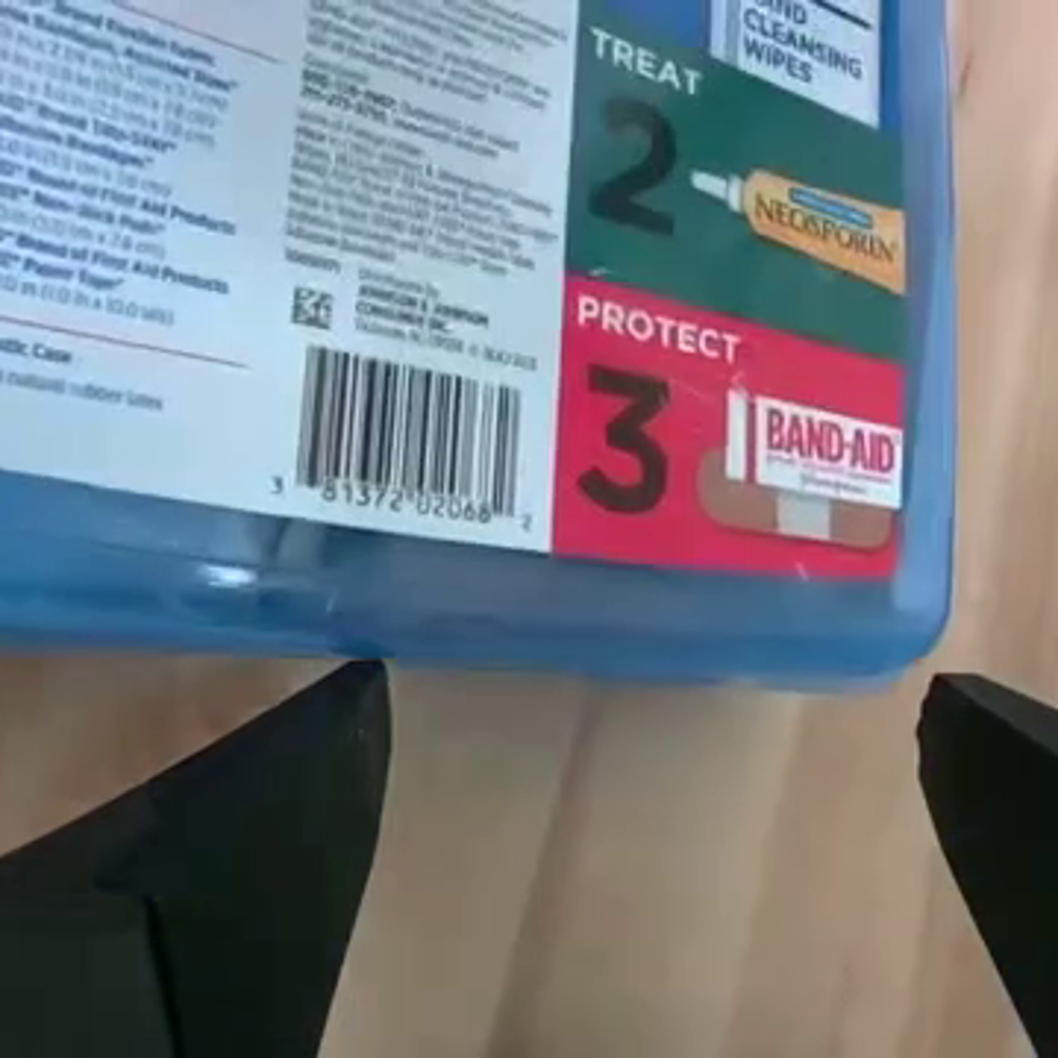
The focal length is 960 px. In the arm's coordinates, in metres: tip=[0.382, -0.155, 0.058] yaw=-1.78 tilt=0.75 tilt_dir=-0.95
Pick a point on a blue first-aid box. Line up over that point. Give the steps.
Blue first-aid box: at (113, 351)
Where the gripper would land: (471, 707)
Gap right in the image ≈ -0.058 m
Gap up in the image ≈ 0.035 m
Image right, in the arm's axes = (cos(yaw), sin(yaw)) = (cos(-1.78), sin(-1.78)) = (-0.208, -0.978)
Image up, in the arm's axes = (-sin(yaw), cos(yaw)) = (0.978, -0.208)
Move = gap right × image right + gap up × image up = -0.058 × (-0.208, -0.978) + 0.035 × (0.978, -0.208) = (0.046, 0.049) m
Target = tip + move = (0.382, -0.155) + (0.046, 0.049) = (0.428, -0.106) m
Distance to move = √(0.046² + 0.049²) = 0.067 m
Lined up before moving (within 0.02 m)? 0.067 ≥ 0.02, so no
